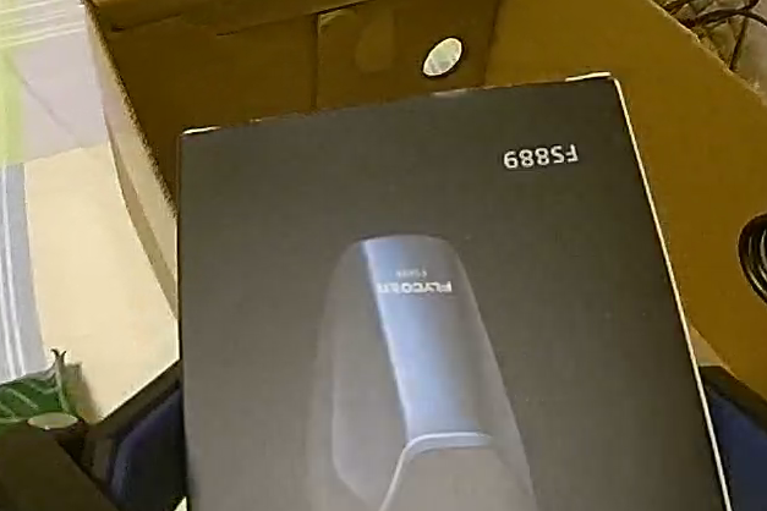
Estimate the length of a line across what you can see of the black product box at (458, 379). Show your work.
True size: about 7.6 cm
Endpoints: (184, 410), (690, 353)
Size in the image = sqrt((690 - 184)^2 + (410 - 353)^2) = 509 px
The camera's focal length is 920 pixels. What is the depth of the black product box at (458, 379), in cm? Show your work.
Depth = focal length * true size / size in the image = 920 * 7.6 / 509 = 13.7 cm
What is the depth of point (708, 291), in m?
0.40
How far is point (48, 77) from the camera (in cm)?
47.7
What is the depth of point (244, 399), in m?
0.13
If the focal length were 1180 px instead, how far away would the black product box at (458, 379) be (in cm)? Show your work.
Depth = focal length * true size / size in the image = 1180 * 7.6 / 509 = 17.6 cm
